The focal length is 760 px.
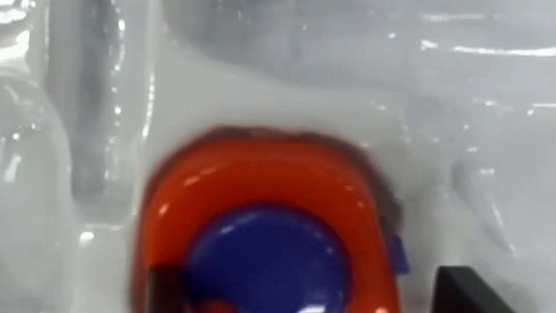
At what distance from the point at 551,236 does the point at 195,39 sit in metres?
0.095

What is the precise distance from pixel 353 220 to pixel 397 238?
17 millimetres

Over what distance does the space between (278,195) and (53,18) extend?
0.211 feet

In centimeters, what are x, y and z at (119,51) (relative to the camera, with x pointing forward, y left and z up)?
(17.0, 3.6, 2.4)

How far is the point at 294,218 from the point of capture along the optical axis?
0.513 feet

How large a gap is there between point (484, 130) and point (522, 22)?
0.083 ft

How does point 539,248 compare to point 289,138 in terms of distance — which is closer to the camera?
point 289,138

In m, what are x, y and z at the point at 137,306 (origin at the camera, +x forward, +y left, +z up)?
(0.169, 0.032, -0.034)

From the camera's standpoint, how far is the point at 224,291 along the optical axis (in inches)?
6.18

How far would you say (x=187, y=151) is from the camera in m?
0.165

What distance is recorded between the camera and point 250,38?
17.1 centimetres

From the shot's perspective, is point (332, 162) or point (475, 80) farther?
point (475, 80)

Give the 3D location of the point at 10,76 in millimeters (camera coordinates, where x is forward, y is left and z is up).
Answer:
(169, 61, 18)

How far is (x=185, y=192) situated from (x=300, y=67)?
1.54 inches

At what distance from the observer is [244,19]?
0.170 metres

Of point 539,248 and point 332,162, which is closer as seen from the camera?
point 332,162

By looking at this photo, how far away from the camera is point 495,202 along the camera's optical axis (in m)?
0.185

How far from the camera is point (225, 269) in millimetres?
156

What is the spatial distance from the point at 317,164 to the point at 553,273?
0.220 ft

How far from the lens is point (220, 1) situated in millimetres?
169

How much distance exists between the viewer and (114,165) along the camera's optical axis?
6.75 inches
